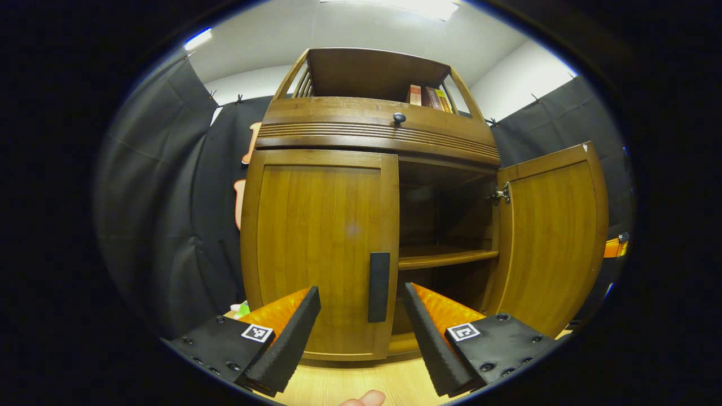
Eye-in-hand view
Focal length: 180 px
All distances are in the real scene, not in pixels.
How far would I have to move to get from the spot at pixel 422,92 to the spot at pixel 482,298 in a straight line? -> Somewhere around 809 millimetres.
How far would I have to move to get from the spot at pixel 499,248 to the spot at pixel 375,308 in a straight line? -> Somewhere around 314 millimetres.
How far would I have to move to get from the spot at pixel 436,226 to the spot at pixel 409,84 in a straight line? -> Somewhere around 710 millimetres.
